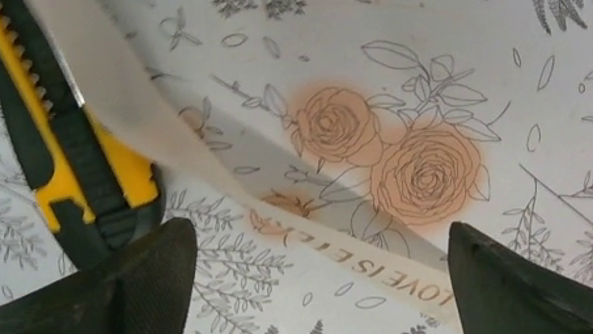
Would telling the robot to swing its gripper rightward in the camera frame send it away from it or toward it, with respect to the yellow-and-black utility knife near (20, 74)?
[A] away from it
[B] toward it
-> A
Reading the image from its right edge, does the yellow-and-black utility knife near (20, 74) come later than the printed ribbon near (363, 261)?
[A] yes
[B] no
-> A
